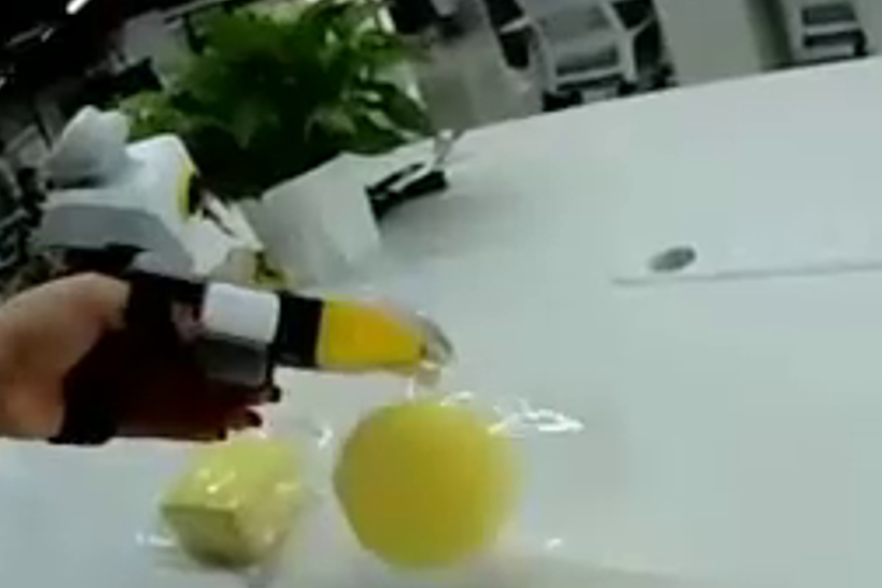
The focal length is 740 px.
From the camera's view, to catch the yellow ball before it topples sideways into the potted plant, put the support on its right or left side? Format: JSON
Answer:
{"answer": "left"}
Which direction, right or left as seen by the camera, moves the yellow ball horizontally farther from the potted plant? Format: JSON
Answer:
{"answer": "right"}
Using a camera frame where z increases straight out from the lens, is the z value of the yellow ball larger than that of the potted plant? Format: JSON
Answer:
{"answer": "no"}
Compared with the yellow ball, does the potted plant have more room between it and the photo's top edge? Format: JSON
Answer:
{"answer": "no"}
